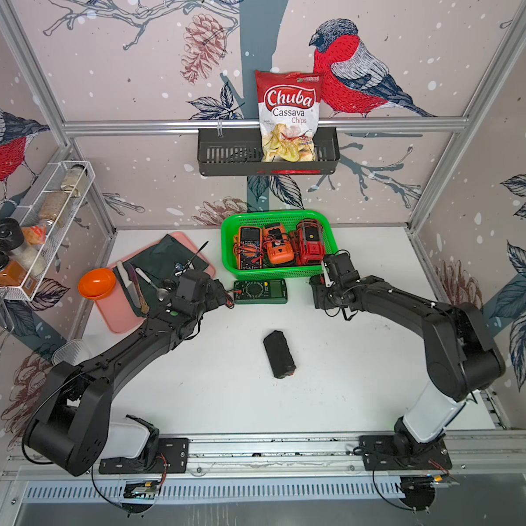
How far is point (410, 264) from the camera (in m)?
1.130
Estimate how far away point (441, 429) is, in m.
0.594
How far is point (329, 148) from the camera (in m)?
0.953
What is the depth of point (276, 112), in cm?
83.9
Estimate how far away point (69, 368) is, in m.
0.450
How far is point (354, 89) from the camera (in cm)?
90.8
